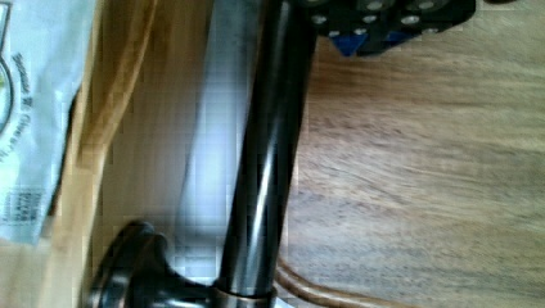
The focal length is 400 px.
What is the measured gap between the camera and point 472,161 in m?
0.212

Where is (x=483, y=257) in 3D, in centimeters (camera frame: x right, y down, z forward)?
(10.9, 5.7, 21.1)

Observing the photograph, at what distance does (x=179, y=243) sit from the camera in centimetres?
21.7

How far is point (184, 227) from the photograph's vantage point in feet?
0.712

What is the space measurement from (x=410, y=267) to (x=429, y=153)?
6.2cm

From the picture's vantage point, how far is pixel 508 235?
0.210 metres

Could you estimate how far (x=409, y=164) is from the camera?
0.702 ft

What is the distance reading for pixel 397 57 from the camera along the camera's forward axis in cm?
21.5

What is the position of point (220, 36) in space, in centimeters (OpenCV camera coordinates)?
(-3.2, -6.3, 22.0)

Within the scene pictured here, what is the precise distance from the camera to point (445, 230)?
0.696ft

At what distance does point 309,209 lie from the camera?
0.216 metres

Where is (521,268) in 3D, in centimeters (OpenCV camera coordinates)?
(12.8, 6.3, 20.9)

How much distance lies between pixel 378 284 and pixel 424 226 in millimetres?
40

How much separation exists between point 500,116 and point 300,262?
0.133 m

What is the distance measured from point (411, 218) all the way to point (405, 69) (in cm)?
8.0

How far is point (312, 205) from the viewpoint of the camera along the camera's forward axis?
216 mm

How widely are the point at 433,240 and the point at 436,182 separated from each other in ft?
0.101

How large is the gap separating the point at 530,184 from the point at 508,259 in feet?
0.137
